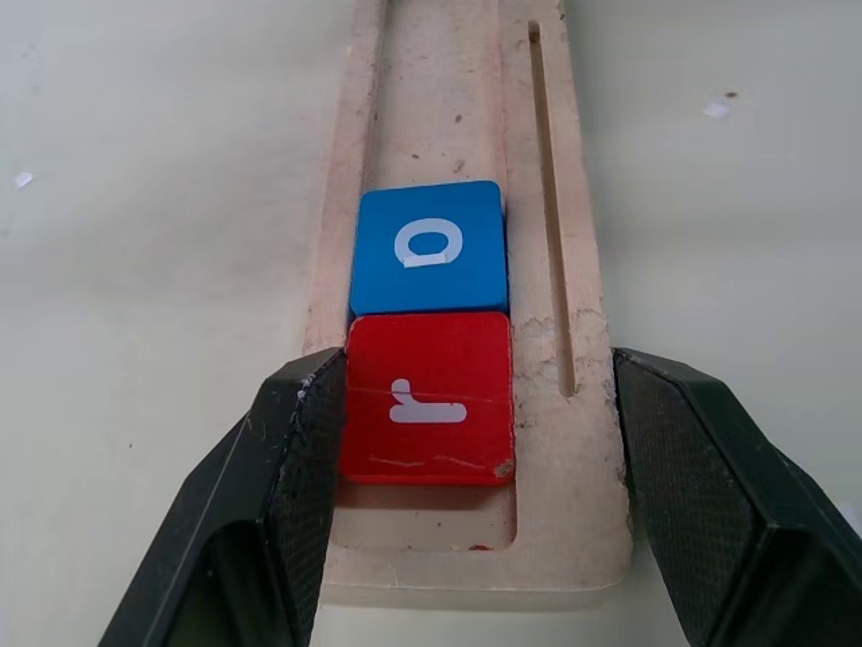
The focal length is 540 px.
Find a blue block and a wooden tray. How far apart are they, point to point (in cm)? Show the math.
Blue block: pixel (428, 255), depth: about 10.5 cm
Wooden tray: pixel (459, 90), depth: about 13.1 cm
Difference across the image: about 4.5 cm
Depth difference = 13.1 - 10.5 = 2.6 cm
Straight-line distance = sqrt(difference across the image^2 + depth difference^2) = sqrt(4.5^2 + 2.6^2) = 5.2 cm
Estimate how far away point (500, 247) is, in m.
0.104
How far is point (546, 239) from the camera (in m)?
0.108
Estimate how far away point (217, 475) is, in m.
0.066
